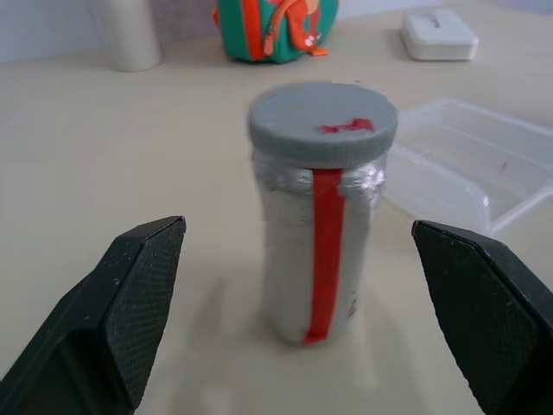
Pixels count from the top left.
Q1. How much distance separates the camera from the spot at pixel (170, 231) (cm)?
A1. 9.2 cm

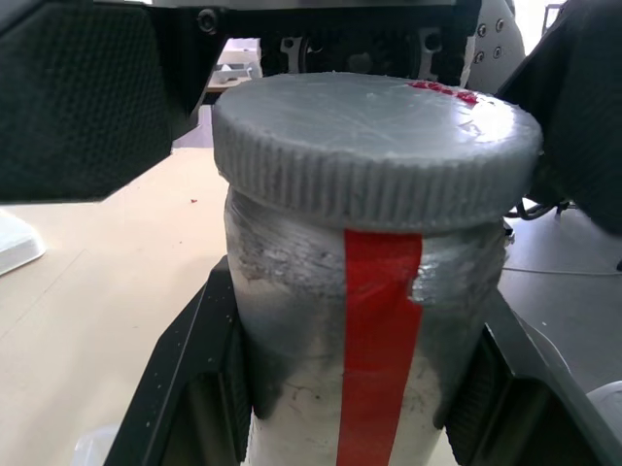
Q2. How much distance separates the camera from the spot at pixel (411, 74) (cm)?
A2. 9.8 cm

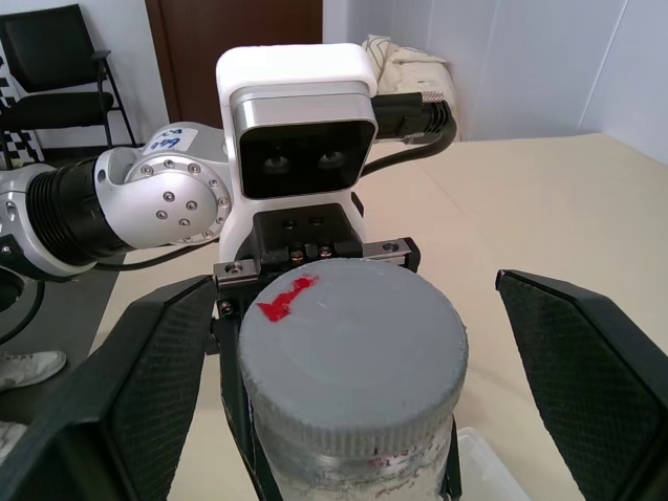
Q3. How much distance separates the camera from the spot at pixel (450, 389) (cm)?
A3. 7.5 cm

